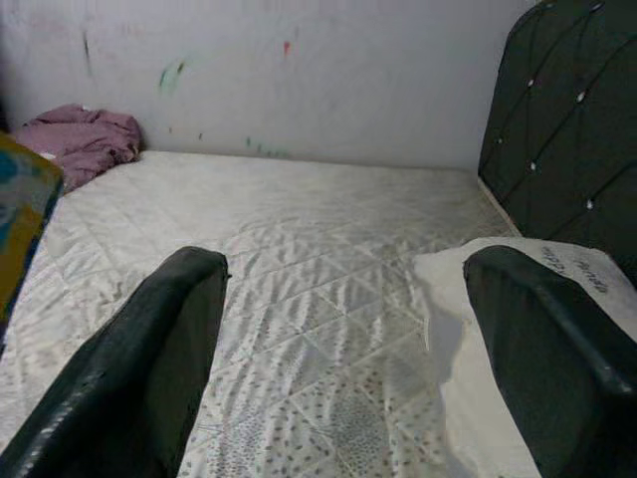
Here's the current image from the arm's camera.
From this vantage point, how far off is pixel column 337, row 423 (m)?

Pixel column 337, row 423 has a depth from the camera of 0.529 m.

More than 1.4 m between the camera and pixel column 417, row 379? Write 1 for yes and 0 for no.

0

Depth estimate for pixel column 492, row 267, please. In m, please.

Relative to the camera, pixel column 492, row 267 sits at a depth of 0.092 m.

